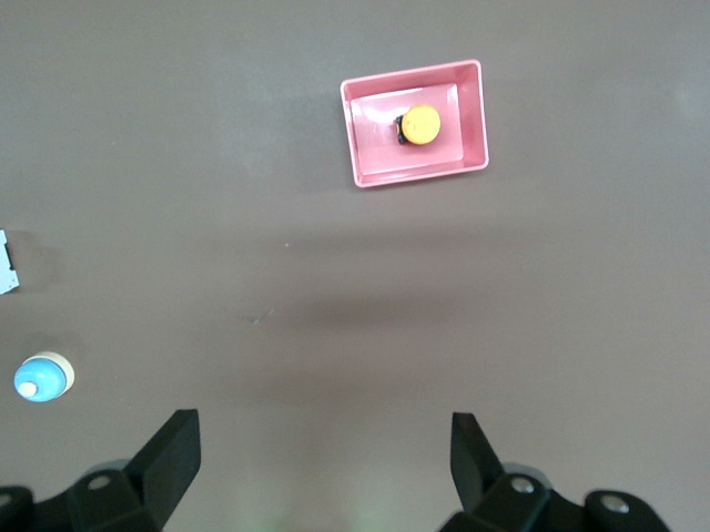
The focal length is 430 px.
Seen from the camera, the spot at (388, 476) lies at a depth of 25 inches.
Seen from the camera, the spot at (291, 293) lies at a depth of 22 inches.
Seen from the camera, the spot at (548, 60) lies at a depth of 20 inches.
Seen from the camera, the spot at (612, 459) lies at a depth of 25 inches.
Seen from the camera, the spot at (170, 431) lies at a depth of 5 inches.
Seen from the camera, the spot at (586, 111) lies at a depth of 20 inches.
